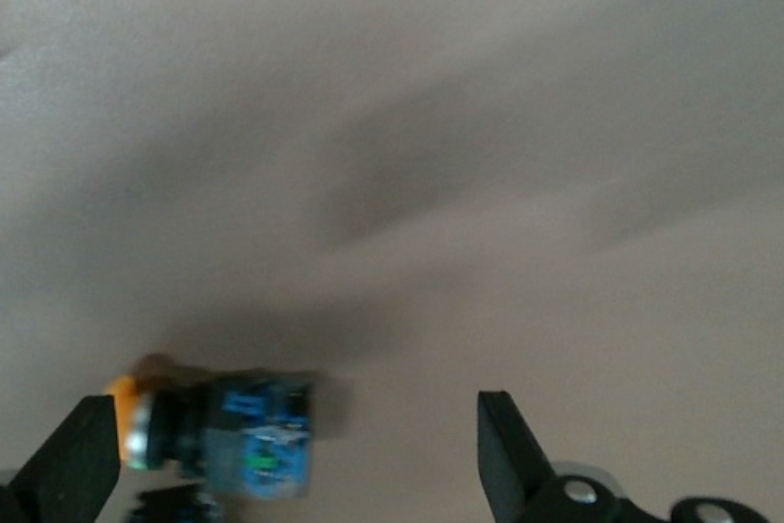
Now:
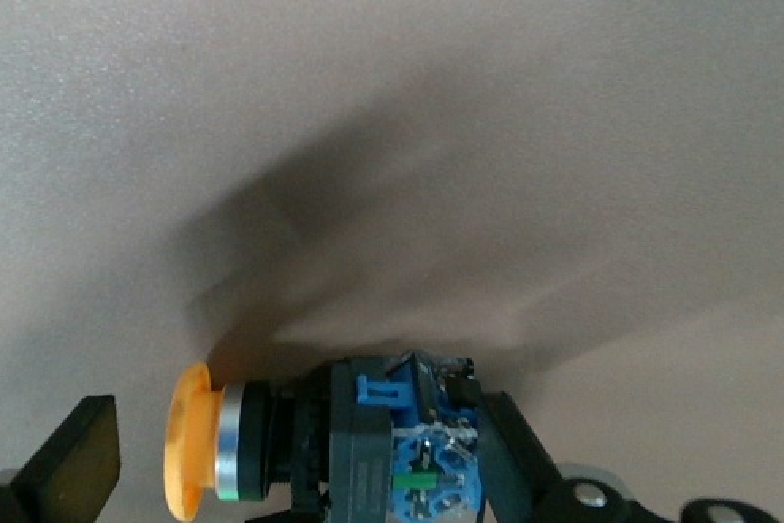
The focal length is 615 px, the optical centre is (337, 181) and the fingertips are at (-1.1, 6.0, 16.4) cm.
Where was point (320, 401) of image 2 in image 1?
[201, 407]
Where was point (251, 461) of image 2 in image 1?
[156, 443]
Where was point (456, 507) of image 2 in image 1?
[289, 481]
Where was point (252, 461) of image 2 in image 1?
[157, 443]
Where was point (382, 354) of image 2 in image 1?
[249, 376]
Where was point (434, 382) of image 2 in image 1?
[281, 398]
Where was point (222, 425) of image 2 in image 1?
[139, 419]
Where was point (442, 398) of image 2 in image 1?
[285, 409]
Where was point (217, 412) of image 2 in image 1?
[137, 410]
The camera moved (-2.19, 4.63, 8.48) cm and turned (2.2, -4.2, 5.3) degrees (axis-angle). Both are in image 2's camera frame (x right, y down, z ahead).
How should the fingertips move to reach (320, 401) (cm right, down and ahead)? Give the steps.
In image 1: (201, 407)
Lens distortion: small
Corrected for the turn = (201, 407) rotated by (-2.2, 4.2, -5.3) degrees = (268, 441)
Disparity in x = 268 − 320 = -52 px
Pixels from centre = 268 − 337 = -69 px
Depth = (focal length × move right − pixels from centre × move ahead) ÷ disparity = (615 × (-2.19) − (-69) × 8.48) ÷ (-52) = (-1346.85 − (-585.12)) ÷ (-52) = -761.73 ÷ (-52) = 14.6 cm
Right of the camera = (x − centre x) × depth ÷ focal length = (320 − 337) × 14.6 ÷ 615 = -0.4 cm
Down from the camera = (y − centre y) × depth ÷ focal length = (401 − 181) × 14.6 ÷ 615 = 5.2 cm
Offset = (right, down, depth) − fingertips = (-0.4, 5.2, 14.6) − (-1.1, 6.0, 16.4) = (0.7, -0.8, -1.8) cm
Between the fingers? yes
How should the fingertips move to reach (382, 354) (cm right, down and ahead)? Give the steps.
In image 1: (249, 376)
Lens distortion: small
Corrected for the turn = (249, 376) rotated by (-2.2, 4.2, -5.3) degrees = (313, 406)
Disparity in x = 313 − 382 = -69 px
Pixels from centre = 313 − 337 = -24 px
Depth = (focal length × move right − pixels from centre × move ahead) ÷ disparity = (615 × (-2.19) − (-24) × 8.48) ÷ (-69) = (-1346.85 − (-203.52)) ÷ (-69) = -1143.33 ÷ (-69) = 16.6 cm
Right of the camera = (x − centre x) × depth ÷ focal length = (382 − 337) × 16.6 ÷ 615 = 1.2 cm
Down from the camera = (y − centre y) × depth ÷ focal length = (354 − 181) × 16.6 ÷ 615 = 4.7 cm
Offset = (right, down, depth) − fingertips = (1.2, 4.7, 16.6) − (-1.1, 6.0, 16.4) = (2.3, -1.3, 0.2) cm
Between the fingers? maybe
